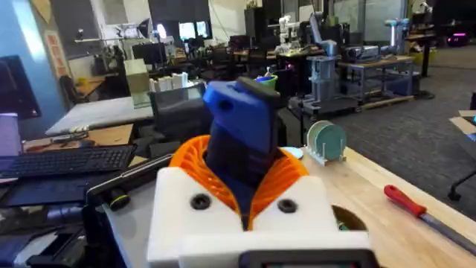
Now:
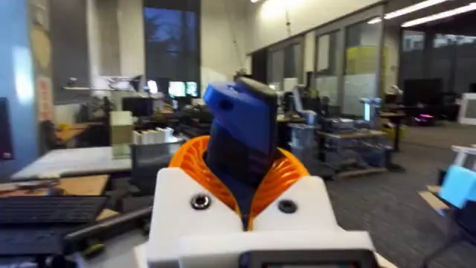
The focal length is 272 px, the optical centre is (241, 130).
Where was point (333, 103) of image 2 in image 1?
[354, 29]
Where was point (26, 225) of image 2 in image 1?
[65, 176]
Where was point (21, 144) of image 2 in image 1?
[44, 101]
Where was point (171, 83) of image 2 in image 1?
[180, 25]
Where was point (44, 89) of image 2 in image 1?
[54, 44]
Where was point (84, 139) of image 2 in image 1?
[104, 91]
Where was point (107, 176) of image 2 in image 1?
[132, 126]
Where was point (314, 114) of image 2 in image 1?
[334, 43]
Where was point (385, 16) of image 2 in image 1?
out of view
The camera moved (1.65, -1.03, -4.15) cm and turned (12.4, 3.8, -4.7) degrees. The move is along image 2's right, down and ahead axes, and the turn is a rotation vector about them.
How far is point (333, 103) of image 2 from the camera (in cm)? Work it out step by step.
In image 1: (354, 29)
Lens distortion: small
Without the rotation = (354, 29) rotated by (-12.4, -3.8, 4.7) degrees = (333, 101)
Disparity in y = 101 - 103 = -2 px, too small to triangulate
Depth by eye ≈ 580.9 cm
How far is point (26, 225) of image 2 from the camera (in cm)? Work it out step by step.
In image 1: (65, 176)
Lens distortion: small
Without the rotation = (65, 176) rotated by (-12.4, -3.8, 4.7) degrees = (20, 226)
Disparity in x = 20 - 26 = -6 px, too small to triangulate
Depth by eye ≈ 87.9 cm
